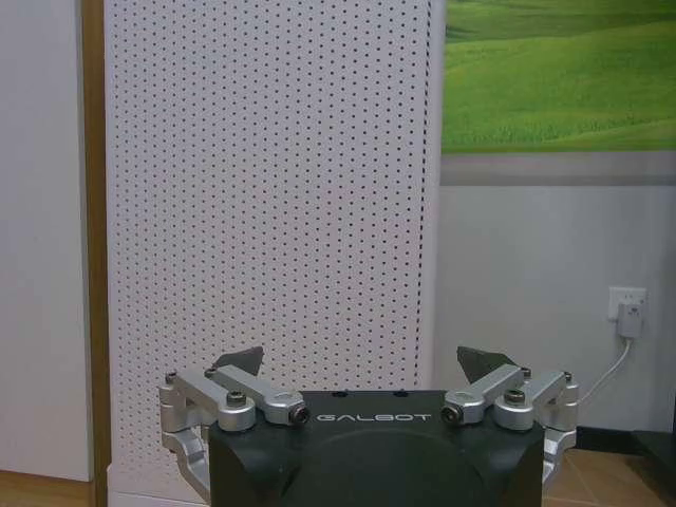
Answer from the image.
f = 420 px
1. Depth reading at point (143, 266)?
Approximately 679mm
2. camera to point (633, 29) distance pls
Approximately 990mm
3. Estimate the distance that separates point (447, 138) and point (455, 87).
Approximately 134mm
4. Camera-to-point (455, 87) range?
Approximately 1074mm
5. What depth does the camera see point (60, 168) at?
Approximately 733mm
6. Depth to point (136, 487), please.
Approximately 713mm
